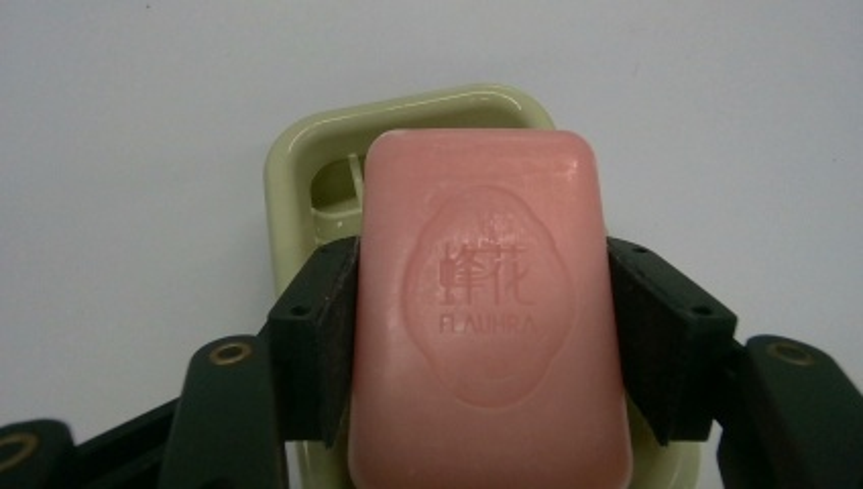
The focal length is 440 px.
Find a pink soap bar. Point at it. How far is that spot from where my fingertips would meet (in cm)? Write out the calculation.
Where the fingertips would meet: at (469, 274), depth ≈ 11.4 cm
Pink soap bar: at (489, 402), depth ≈ 6.9 cm
Ahead = object depth − fingertip depth = 6.9 − 11.4 = -4.5 cm
Right of the fingertips ≈ -0.1 cm
Down from the fingertips ≈ 1.7 cm
Straight-line distance = √(ahead² + right² + down²) = √((-4.5)² + (-0.1)² + 1.7²) = 4.8 cm
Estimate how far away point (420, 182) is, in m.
0.082
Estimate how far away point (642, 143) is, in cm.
16.8
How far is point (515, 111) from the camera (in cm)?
13.3
